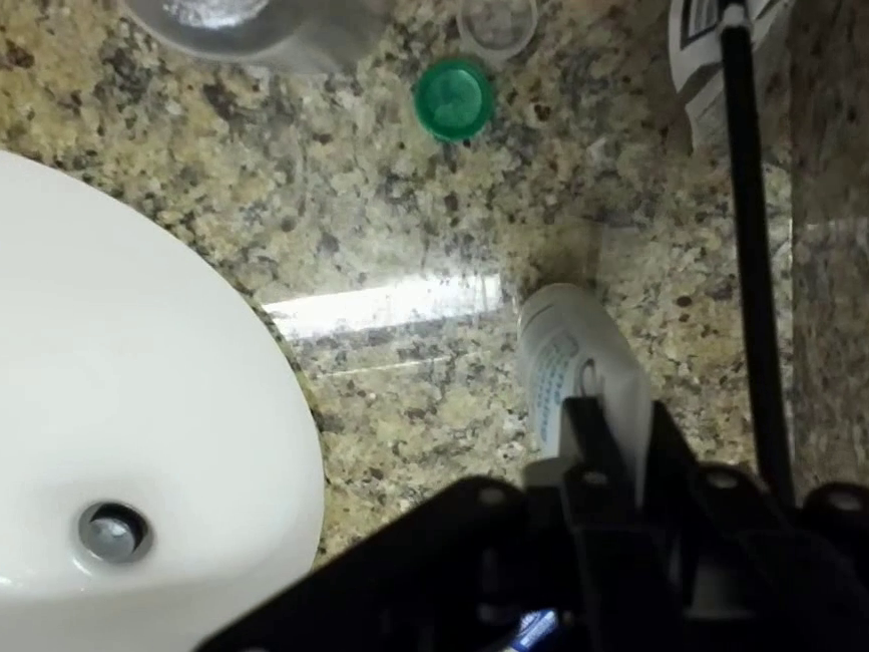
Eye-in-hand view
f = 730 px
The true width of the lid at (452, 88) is 31 mm.
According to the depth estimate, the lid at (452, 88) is 296 mm from the camera.
